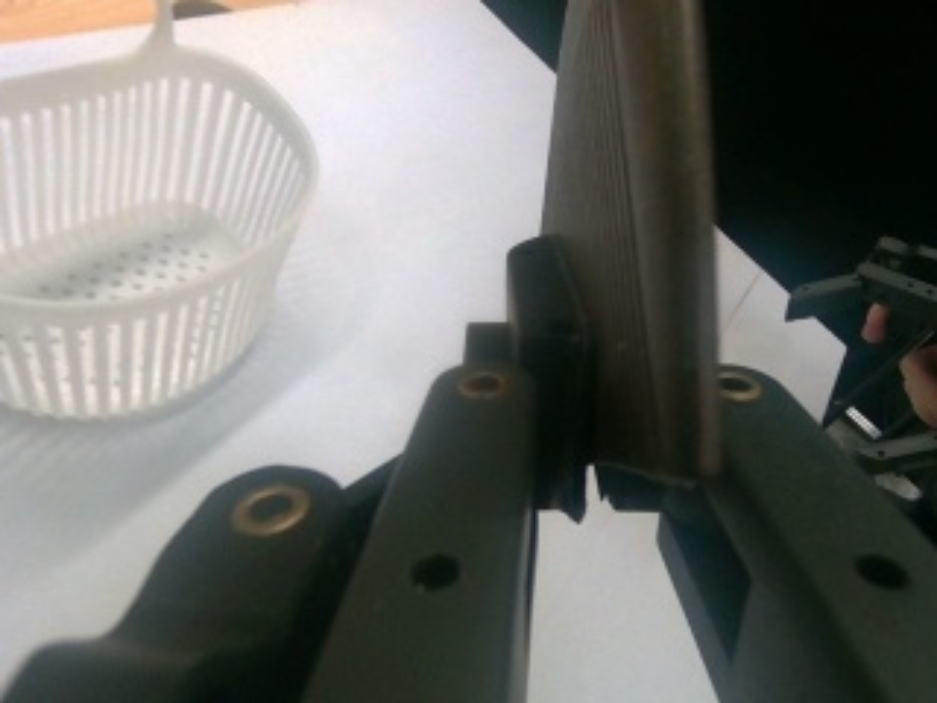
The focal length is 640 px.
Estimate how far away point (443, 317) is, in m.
0.365
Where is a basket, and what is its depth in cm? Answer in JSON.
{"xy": [112, 177], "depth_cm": 26.7}
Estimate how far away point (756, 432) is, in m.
0.075
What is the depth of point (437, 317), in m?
0.362
